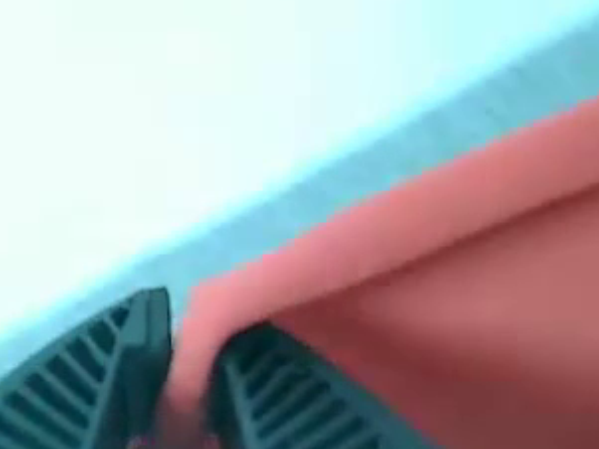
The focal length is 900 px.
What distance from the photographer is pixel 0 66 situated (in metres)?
0.463

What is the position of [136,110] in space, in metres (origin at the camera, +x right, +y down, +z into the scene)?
(-0.093, -0.065, 0.503)

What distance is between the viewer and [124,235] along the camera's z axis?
0.566 meters

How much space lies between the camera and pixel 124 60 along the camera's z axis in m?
0.479

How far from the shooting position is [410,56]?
0.521 m

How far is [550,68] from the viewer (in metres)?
0.509

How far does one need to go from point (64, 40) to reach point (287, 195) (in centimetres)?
16.2

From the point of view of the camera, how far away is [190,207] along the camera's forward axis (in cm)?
56.0

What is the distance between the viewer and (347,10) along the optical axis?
0.491 meters

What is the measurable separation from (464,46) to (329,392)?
1.447ft

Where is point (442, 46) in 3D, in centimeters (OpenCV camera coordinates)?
(8.3, -10.3, 52.1)

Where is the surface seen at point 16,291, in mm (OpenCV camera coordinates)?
(-184, 44, 577)

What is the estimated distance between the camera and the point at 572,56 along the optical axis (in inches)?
19.92

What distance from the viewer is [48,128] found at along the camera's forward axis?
0.497m
